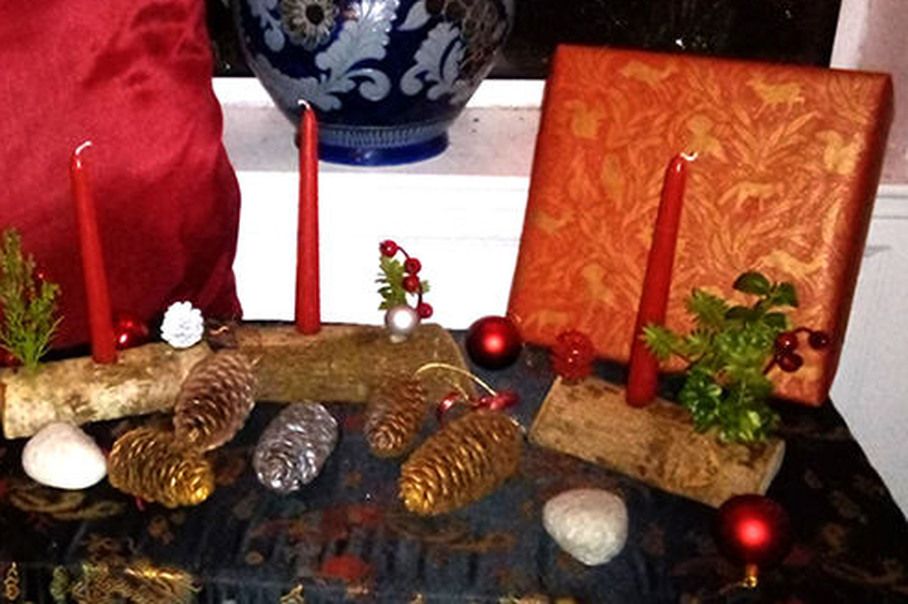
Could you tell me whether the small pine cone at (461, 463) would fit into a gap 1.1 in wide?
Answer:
Nope
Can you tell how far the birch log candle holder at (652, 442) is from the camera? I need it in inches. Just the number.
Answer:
46.3
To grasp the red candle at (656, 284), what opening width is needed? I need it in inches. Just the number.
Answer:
0.7
